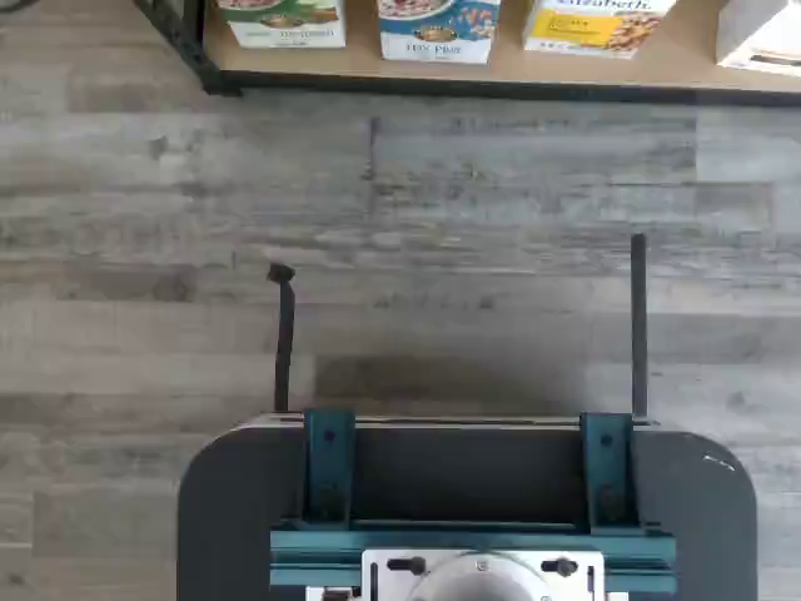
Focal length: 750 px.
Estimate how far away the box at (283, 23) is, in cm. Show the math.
True span ≈ 12.5 cm
Edges: (229, 23), (343, 23)
Span in the image = 343 - 229 = 114 px
Depth = focal length · true span / span in the image = 750 · 12.5 / 114 = 82.2 cm
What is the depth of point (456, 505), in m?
0.64
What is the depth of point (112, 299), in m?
1.00
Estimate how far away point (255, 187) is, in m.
0.99
